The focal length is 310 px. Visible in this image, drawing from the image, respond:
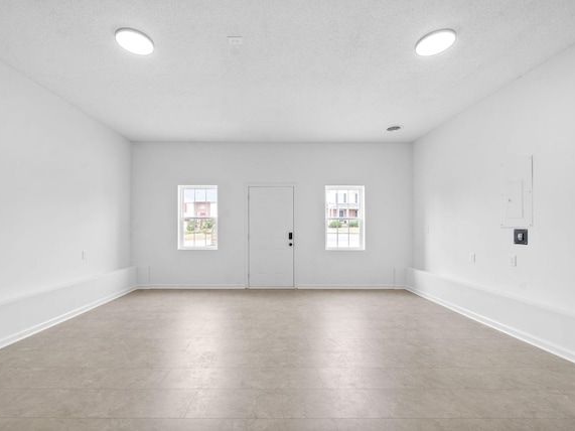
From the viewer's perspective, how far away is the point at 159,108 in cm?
417

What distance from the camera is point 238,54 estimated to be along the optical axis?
290 centimetres

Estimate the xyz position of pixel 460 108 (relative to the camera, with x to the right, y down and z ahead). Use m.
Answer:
(2.37, -1.48, 4.34)

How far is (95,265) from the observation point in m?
4.58

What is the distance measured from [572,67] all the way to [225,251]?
204 inches

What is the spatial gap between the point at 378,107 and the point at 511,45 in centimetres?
159

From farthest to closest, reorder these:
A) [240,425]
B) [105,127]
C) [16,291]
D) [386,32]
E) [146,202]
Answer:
[146,202] > [105,127] > [16,291] > [386,32] > [240,425]

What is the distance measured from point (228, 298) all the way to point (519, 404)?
12.6 feet

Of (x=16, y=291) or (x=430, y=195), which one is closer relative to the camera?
(x=16, y=291)

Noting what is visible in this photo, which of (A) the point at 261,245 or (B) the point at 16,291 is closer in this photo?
(B) the point at 16,291

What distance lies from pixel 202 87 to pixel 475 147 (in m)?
3.62

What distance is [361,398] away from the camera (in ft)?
6.97

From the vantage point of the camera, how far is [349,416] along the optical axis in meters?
1.92

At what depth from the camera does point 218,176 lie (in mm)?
5838

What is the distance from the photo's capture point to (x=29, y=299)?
10.5 ft

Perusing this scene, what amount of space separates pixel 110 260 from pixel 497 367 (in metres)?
5.30

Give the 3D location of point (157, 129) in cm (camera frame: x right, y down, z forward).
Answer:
(-219, -144, 506)

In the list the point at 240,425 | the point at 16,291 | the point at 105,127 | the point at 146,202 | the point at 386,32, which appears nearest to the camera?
the point at 240,425

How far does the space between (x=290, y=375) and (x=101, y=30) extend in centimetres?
322

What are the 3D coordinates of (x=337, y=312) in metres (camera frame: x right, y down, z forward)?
(0.68, 1.33, 4.24)

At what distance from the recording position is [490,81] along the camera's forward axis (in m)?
3.53

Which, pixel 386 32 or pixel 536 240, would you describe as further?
pixel 536 240

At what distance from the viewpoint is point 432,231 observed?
5.34 meters
